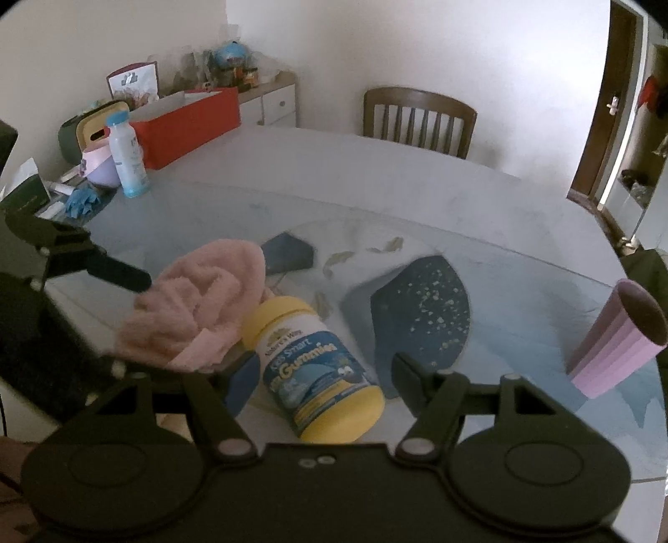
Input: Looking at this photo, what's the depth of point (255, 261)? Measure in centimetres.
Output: Roughly 25.8 centimetres.
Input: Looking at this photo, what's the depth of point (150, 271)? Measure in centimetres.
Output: Roughly 33.5 centimetres.
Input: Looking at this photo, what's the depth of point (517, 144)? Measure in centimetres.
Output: Roughly 104.0 centimetres.
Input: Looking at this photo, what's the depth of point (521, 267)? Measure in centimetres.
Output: Roughly 35.0 centimetres.
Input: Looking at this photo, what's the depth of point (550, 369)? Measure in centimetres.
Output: Roughly 24.4 centimetres.
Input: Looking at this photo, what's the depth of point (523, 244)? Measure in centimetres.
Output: Roughly 38.2 centimetres.
